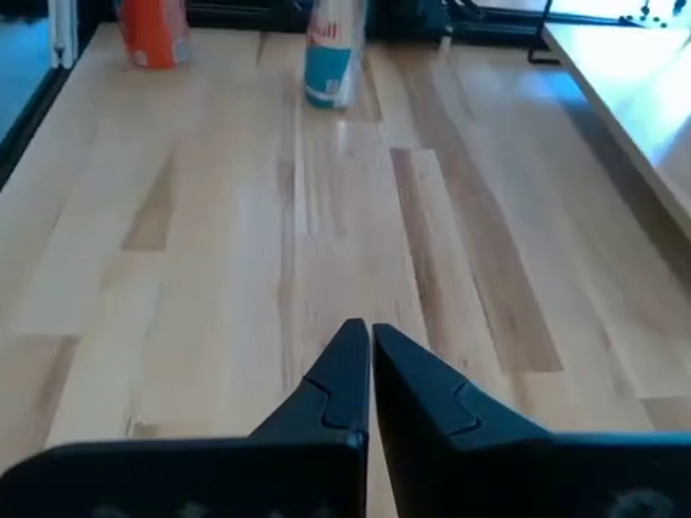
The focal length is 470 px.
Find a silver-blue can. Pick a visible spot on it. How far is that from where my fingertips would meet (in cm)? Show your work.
Where the fingertips would meet: at (380, 339), depth ≈ 10.9 cm
Silver-blue can: at (330, 58), depth ≈ 42.6 cm
Forward = object depth − fingertip depth = 42.6 − 10.9 = 31.7 cm
Right of the fingertips ≈ -1.5 cm
Down from the fingertips ≈ -20.3 cm
Straight-line distance = √(forward² + right² + down²) = √(31.7² + (-1.5)² + (-20.3)²) = 37.7 cm
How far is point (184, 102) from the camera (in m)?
0.46
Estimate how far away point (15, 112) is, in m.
0.42
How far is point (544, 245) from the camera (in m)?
0.38
